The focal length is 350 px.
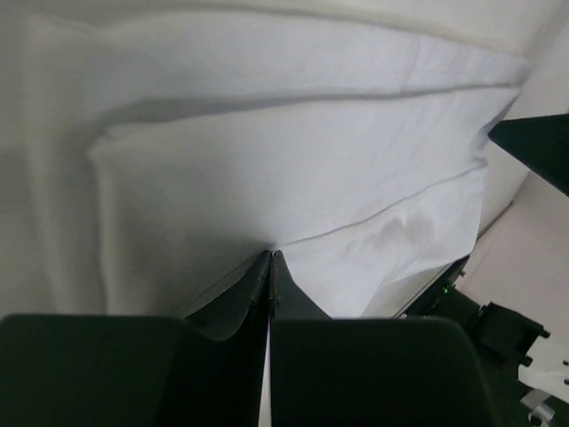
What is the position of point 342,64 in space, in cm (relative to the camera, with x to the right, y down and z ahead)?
(2.2, -5.3, 12.6)

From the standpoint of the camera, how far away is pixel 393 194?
0.216 meters

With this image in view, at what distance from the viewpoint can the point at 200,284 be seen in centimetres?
12.9

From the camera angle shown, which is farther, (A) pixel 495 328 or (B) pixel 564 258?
(B) pixel 564 258

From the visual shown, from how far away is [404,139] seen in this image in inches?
7.37

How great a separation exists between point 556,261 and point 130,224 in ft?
2.652

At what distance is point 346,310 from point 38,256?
0.636 feet

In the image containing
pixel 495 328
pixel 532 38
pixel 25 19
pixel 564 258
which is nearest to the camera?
pixel 25 19

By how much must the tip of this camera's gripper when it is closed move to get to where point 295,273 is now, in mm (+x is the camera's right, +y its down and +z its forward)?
(13, 13, 23)

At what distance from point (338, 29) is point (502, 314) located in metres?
0.510

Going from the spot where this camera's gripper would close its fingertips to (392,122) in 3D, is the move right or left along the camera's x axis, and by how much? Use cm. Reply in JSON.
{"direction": "right", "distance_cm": 6.0}

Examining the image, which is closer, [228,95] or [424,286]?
[228,95]

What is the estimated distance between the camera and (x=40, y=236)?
0.082 m

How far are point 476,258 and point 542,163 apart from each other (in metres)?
0.569

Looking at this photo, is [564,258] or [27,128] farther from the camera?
[564,258]

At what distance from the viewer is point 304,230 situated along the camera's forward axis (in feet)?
0.533

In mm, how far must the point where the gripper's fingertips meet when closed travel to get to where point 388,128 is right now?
85

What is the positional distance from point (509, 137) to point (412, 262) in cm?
11.6

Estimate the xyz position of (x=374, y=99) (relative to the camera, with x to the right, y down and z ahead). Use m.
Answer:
(0.040, -0.049, 0.151)

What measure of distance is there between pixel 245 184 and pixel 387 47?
0.081 metres

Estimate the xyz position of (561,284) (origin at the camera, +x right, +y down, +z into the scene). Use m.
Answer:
(0.547, 0.141, 0.672)

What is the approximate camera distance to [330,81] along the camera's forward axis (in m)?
0.125

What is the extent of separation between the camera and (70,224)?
0.280ft

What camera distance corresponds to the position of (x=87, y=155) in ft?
0.263

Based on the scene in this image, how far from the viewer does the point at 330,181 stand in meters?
0.157

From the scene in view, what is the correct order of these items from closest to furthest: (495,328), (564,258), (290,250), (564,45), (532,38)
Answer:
(290,250), (532,38), (564,45), (495,328), (564,258)

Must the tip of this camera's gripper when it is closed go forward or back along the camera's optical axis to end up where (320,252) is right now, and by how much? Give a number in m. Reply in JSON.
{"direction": "forward", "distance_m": 0.031}
